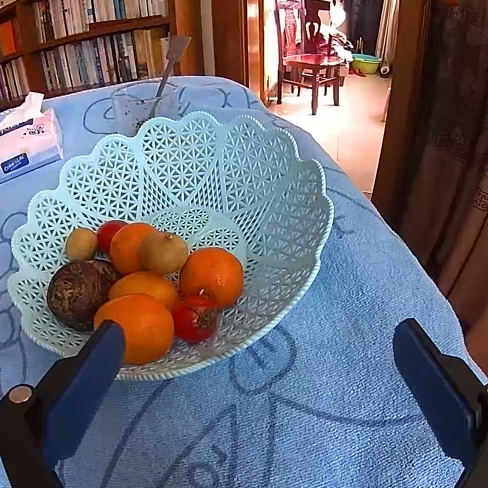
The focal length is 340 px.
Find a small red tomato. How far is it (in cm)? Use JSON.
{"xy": [194, 313], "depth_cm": 16.7}
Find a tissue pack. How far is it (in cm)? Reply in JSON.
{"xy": [25, 141], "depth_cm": 32.5}
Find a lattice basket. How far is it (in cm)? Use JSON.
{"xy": [233, 185], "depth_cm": 26.6}
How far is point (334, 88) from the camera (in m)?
2.760
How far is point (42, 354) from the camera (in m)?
0.176
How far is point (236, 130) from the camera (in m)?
0.260
